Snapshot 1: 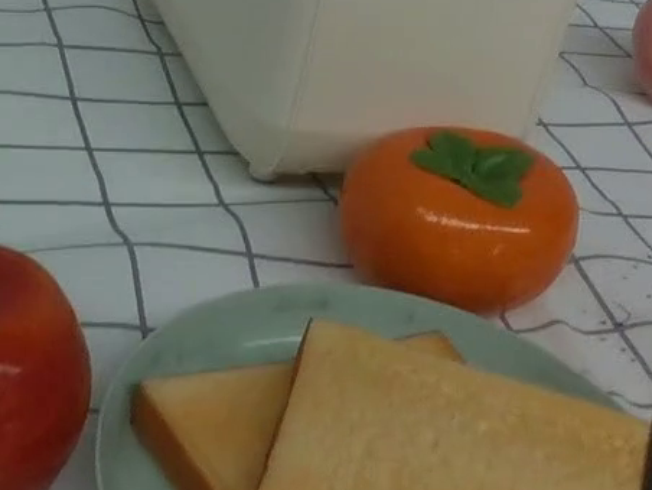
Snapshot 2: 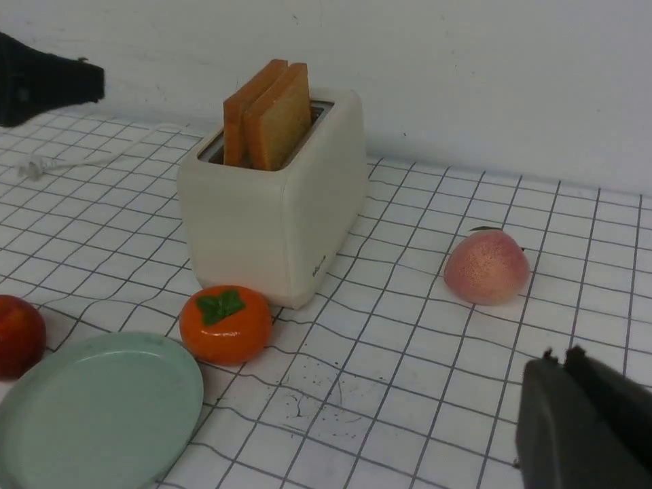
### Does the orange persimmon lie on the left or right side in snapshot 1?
right

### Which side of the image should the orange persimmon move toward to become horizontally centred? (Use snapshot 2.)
right

